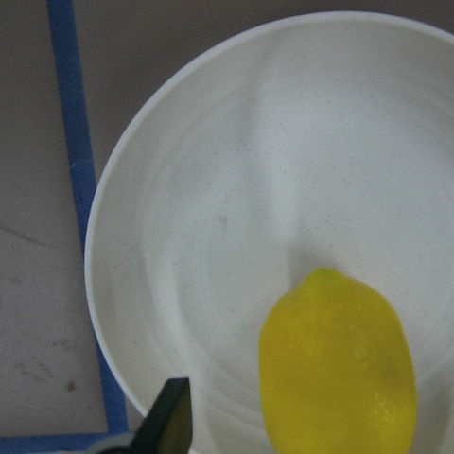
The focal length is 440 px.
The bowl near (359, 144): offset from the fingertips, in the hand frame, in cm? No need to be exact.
The move is 2cm to the right, 9cm up and 4cm forward.
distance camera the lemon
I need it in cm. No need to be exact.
Estimated at 15cm.
